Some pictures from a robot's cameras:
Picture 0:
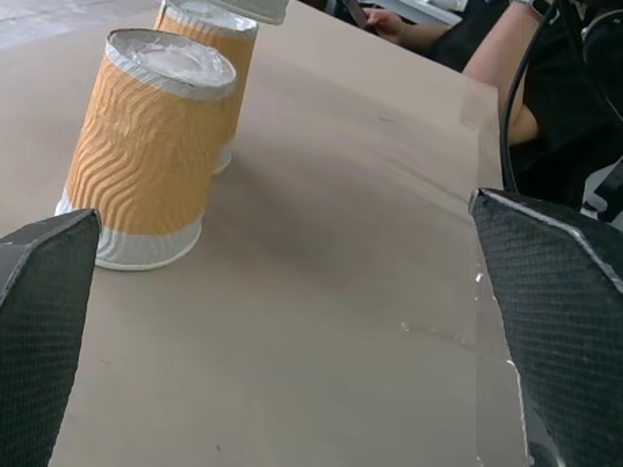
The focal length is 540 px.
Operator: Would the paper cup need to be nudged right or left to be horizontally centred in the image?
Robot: right
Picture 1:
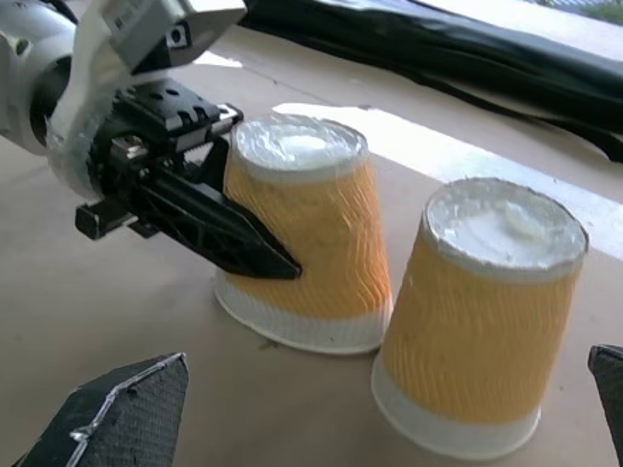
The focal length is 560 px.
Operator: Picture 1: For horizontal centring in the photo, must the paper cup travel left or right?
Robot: left
